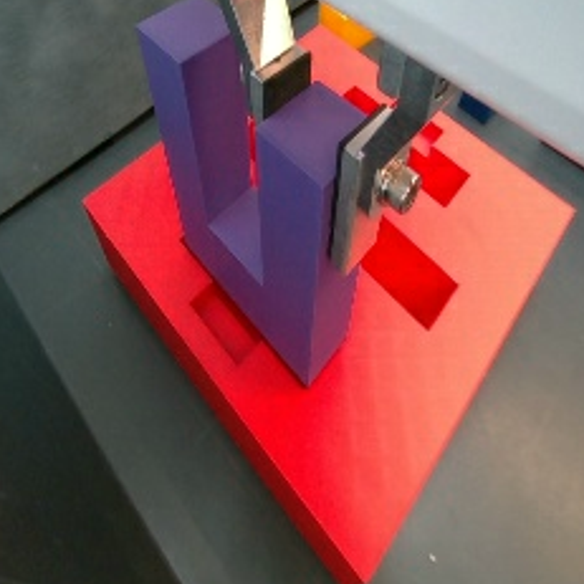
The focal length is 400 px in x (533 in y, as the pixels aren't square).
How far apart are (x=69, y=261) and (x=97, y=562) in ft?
0.601

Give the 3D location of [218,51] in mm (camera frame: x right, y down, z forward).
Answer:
(-30, -73, 159)

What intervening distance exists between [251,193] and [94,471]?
0.144 m

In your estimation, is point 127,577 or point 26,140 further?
point 26,140

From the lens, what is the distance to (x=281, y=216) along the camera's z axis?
0.477ft

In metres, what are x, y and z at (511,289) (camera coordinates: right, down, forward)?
(0.130, -0.001, 0.233)

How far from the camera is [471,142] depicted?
288 mm

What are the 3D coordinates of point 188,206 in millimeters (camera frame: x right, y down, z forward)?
(-55, -34, 208)

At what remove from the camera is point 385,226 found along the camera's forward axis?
261 mm

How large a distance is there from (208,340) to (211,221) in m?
0.048

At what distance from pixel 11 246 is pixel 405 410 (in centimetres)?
29.9

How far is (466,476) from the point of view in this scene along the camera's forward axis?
0.239m

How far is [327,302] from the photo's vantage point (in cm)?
16.7

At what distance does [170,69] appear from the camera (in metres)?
0.155

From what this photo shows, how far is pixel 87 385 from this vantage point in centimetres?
25.4

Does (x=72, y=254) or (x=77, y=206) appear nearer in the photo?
(x=72, y=254)

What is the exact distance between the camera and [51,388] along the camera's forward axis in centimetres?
23.7

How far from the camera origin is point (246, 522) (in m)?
0.223

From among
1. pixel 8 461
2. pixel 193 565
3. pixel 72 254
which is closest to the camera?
pixel 8 461

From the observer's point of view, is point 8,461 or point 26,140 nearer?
point 8,461

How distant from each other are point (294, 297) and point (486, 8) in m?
0.115

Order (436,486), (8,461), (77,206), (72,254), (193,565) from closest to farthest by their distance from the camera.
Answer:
(8,461) < (193,565) < (436,486) < (72,254) < (77,206)

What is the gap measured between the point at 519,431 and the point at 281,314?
175mm
